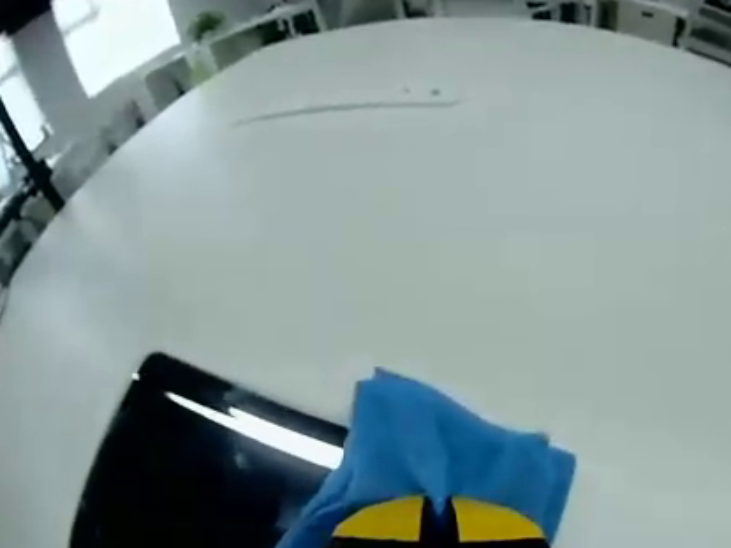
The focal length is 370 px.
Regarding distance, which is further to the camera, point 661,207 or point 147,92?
point 147,92

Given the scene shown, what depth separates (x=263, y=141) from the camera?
1.235 ft

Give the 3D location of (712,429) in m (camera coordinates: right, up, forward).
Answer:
(0.150, -0.062, 0.098)

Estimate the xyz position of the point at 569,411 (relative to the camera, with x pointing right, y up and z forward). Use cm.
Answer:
(8.2, -5.4, 12.7)

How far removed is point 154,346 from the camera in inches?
8.42

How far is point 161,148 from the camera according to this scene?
0.51 m

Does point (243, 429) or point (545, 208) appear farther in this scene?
point (545, 208)

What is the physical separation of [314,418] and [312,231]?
12.9cm

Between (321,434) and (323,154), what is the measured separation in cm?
24.3

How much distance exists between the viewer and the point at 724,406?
0.10 m

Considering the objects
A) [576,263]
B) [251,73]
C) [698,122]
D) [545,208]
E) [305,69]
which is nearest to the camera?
[576,263]

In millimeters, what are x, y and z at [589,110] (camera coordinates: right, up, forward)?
(210, 174, 296)

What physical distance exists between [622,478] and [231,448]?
169 millimetres

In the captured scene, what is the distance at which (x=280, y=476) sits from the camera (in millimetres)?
135

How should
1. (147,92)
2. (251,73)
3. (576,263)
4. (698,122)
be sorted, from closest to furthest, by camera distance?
(576,263), (698,122), (251,73), (147,92)

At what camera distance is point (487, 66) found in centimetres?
41.6

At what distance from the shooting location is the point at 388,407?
123 millimetres

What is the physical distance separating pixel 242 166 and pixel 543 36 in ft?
1.93

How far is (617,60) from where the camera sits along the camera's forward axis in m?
0.42

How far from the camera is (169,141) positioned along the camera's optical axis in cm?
52.0

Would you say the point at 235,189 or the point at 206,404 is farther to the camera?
the point at 235,189

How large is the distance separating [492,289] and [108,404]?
0.25 meters

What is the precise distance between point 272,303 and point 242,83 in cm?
62.5
